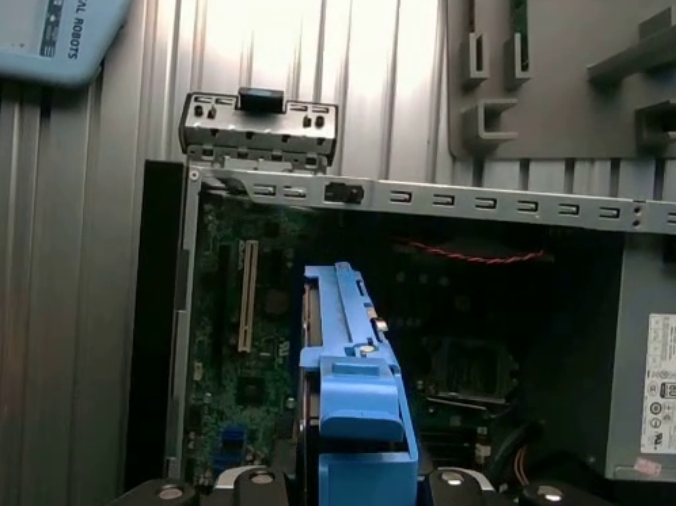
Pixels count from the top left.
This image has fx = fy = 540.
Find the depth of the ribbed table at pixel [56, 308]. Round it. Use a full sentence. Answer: The ribbed table at pixel [56, 308] has a depth from the camera of 43 cm.
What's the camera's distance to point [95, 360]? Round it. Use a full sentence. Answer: The distance between the lens and point [95, 360] is 43 cm.
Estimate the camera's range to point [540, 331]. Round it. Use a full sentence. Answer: Seen from the camera, point [540, 331] lies at a depth of 39 cm.
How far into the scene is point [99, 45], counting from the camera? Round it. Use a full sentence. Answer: In camera coordinates, point [99, 45] has a depth of 39 cm.
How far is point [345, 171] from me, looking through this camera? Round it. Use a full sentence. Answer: The distance from the camera to point [345, 171] comes out to 44 cm.
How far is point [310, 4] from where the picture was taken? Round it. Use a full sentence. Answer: From the viewpoint of this photo, point [310, 4] is 43 cm away.
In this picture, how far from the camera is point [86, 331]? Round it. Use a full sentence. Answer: The depth of point [86, 331] is 43 cm.
